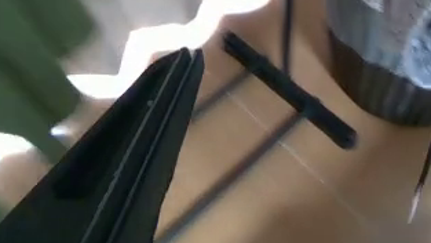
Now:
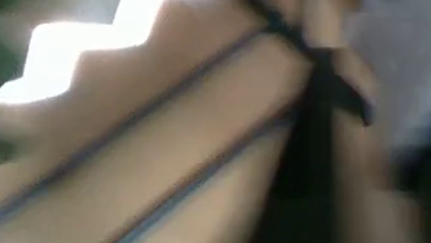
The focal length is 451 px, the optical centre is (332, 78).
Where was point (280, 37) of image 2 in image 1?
[262, 76]
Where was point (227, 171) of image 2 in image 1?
[224, 194]
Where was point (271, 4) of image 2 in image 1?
[254, 48]
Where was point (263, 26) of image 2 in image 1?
[247, 67]
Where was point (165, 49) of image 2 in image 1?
hidden
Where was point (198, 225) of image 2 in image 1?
out of view
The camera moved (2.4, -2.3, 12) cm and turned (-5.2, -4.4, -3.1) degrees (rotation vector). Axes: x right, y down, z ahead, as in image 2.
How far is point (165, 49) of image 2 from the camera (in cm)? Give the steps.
Match in image 1: hidden, so can't triangulate
Depth by eye: about 76.2 cm
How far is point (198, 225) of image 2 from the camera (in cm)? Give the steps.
Match in image 1: out of view, so can't triangulate
Depth by eye: about 65.0 cm
